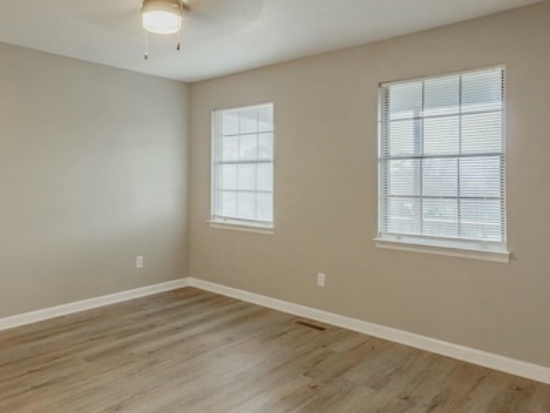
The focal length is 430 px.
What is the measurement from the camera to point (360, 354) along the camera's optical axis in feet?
11.5

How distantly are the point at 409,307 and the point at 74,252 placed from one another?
3105 mm

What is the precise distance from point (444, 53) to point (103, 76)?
319cm

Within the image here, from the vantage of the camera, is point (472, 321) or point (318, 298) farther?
point (318, 298)

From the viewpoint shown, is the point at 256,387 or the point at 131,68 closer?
the point at 256,387

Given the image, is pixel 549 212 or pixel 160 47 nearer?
pixel 549 212

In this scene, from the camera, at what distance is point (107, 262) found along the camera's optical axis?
14.4 ft

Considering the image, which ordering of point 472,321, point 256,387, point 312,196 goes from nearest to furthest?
point 256,387, point 472,321, point 312,196

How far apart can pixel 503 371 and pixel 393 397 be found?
0.97m

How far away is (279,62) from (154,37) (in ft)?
4.62

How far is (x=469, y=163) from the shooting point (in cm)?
343

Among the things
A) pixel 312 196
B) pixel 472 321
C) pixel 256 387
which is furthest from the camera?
pixel 312 196

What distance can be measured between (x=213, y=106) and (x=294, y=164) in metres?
1.35

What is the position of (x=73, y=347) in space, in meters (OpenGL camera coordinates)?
(-1.59, -1.11, -3.28)

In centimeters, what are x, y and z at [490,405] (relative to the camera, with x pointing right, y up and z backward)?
(125, -117, -285)

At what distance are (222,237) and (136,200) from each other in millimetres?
1074

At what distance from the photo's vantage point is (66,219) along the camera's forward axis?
13.1 ft

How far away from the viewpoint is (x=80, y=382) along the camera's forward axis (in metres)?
2.75

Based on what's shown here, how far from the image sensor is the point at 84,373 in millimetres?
2871

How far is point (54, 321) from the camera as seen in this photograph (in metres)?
3.83

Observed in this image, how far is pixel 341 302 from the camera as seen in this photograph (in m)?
4.10

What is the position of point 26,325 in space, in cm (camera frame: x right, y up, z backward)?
(-224, -108, -369)

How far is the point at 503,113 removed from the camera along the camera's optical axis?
3258mm
